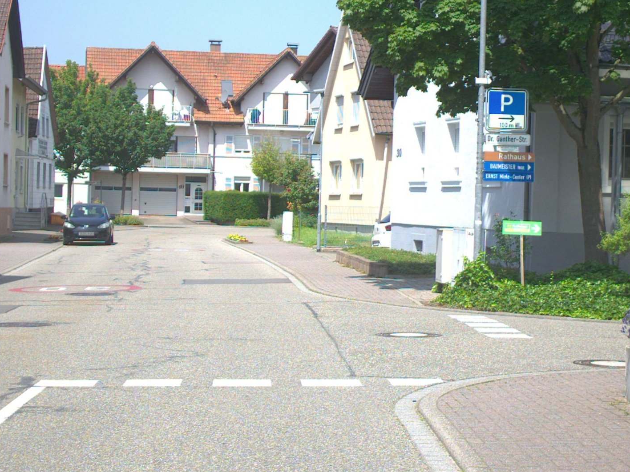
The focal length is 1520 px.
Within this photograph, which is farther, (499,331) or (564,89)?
(564,89)

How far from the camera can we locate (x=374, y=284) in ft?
90.1

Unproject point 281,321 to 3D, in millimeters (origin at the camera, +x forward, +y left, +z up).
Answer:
(19344, 427, -1082)

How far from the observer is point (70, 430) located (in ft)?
33.1

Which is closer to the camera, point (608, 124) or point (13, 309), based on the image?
point (13, 309)

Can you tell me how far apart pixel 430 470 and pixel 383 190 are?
5083cm

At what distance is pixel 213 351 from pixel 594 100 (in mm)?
12243

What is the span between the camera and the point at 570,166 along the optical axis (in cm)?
3057

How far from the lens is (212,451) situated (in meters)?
9.34

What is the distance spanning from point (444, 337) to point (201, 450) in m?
8.72

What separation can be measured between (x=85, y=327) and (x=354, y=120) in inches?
1849

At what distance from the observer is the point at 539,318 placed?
68.4ft

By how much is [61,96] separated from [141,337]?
183 feet

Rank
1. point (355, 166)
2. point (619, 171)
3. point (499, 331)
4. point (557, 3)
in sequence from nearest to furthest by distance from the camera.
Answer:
1. point (499, 331)
2. point (557, 3)
3. point (619, 171)
4. point (355, 166)

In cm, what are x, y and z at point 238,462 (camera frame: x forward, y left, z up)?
(888, 45, -131)

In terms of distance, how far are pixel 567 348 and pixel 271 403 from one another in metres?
5.64

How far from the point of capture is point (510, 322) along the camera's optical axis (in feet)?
65.0

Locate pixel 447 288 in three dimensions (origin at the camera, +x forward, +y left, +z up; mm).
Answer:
(25556, -2215, -867)

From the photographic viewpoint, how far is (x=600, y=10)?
69.6 feet

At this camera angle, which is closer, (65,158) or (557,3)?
(557,3)

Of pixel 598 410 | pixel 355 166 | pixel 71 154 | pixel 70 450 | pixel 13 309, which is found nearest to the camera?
pixel 70 450

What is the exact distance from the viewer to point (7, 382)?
12898mm

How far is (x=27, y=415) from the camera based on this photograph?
10.8 metres
